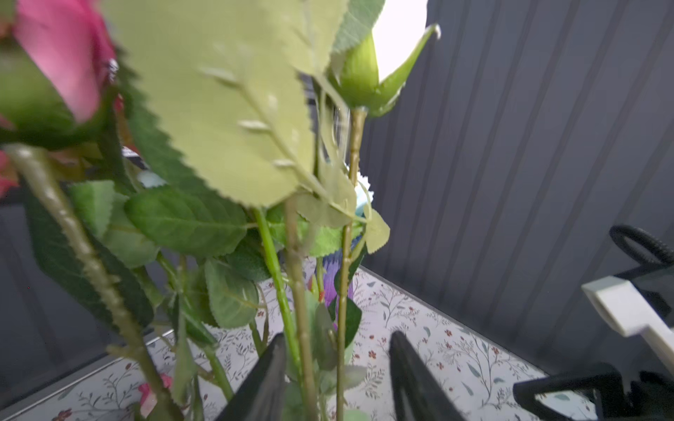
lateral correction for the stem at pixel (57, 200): Left.
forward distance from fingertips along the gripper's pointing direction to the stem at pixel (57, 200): 0.6 cm.
